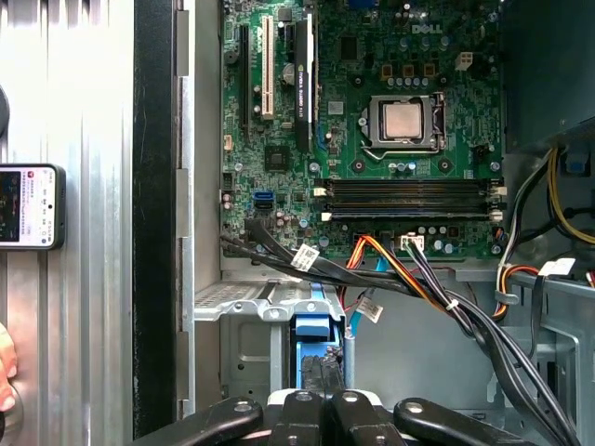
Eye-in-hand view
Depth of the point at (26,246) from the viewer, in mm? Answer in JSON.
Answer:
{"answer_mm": 331}
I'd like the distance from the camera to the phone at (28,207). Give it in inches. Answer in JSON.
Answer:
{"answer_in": 13.0}
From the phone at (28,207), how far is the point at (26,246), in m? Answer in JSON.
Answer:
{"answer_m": 0.036}
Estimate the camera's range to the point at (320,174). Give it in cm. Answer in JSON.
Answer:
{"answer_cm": 32.1}
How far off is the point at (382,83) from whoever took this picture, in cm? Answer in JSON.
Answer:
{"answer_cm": 32.0}
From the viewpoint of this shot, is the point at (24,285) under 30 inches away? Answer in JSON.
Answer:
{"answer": true}
